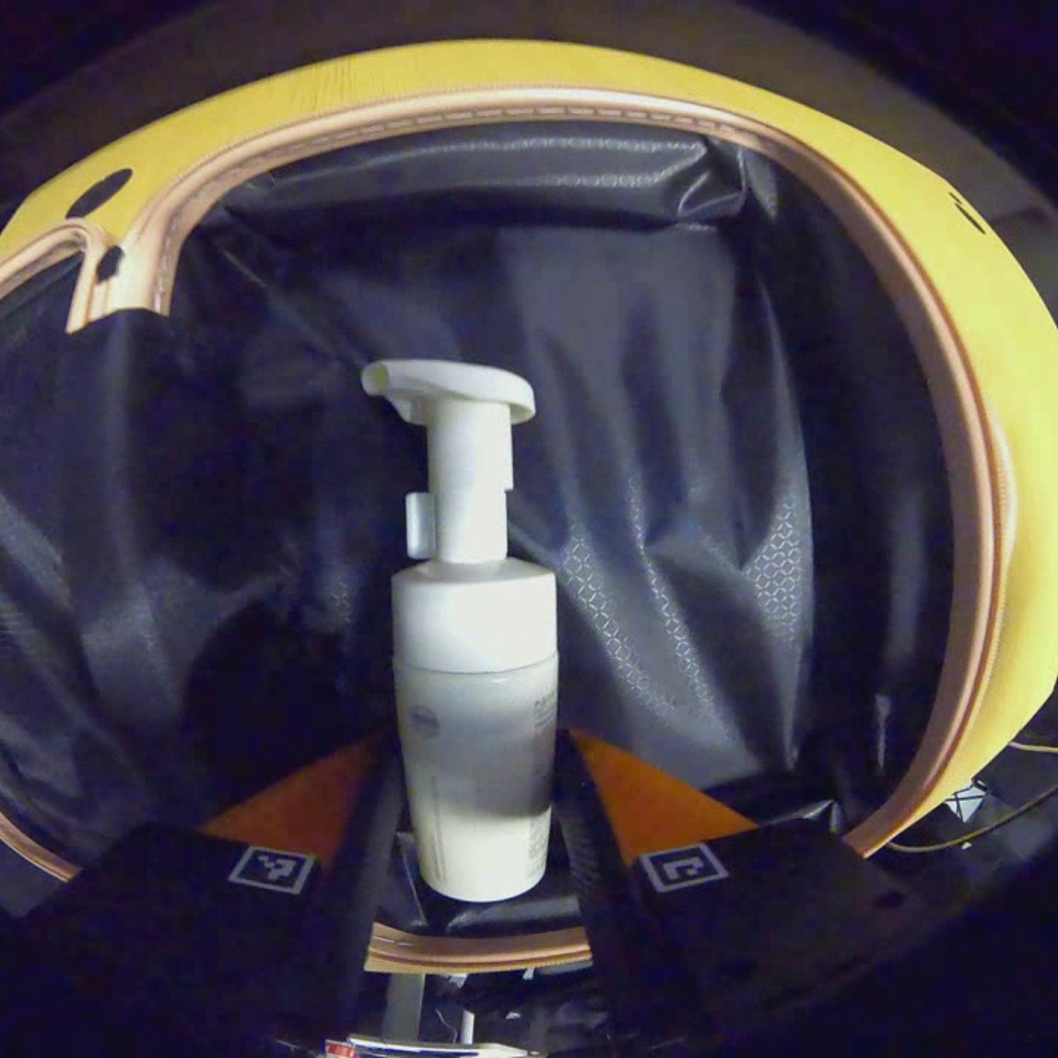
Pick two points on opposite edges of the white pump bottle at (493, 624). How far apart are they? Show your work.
Physical size ≈ 3.6 cm
Edge pixels: (396, 635), (554, 618)
Size in the image = √((554 − 396)² + (635 − 618)²) = 159 px
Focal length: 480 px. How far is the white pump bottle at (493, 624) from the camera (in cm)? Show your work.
Distance from the camera = focal length × physical size / size in the image = 480 × 3.6 / 159 = 10.9 cm
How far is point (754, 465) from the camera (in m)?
0.148
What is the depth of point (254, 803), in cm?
8.5
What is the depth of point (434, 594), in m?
0.102
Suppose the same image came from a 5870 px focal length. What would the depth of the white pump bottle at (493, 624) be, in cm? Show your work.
Distance from the camera = focal length × physical size / size in the image = 5870 × 3.6 / 159 = 132.9 cm
